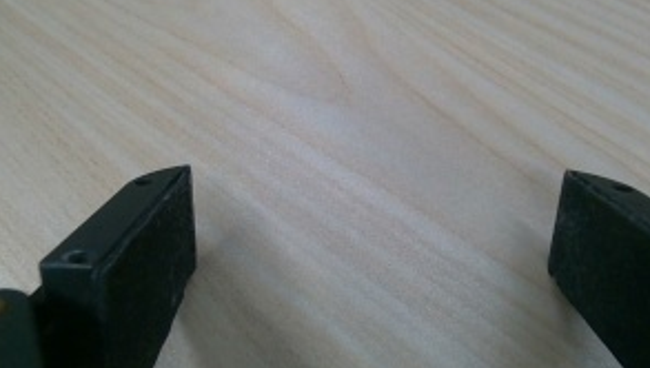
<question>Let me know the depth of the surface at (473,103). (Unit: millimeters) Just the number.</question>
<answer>124</answer>
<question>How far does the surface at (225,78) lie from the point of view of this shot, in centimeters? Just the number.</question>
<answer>12.8</answer>
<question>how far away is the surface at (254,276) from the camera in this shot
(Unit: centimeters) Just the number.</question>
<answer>10.4</answer>
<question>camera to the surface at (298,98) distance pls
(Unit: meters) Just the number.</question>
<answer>0.125</answer>
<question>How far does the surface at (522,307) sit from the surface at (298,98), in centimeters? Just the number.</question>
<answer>7.2</answer>
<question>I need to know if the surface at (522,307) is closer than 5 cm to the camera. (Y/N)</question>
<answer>N</answer>
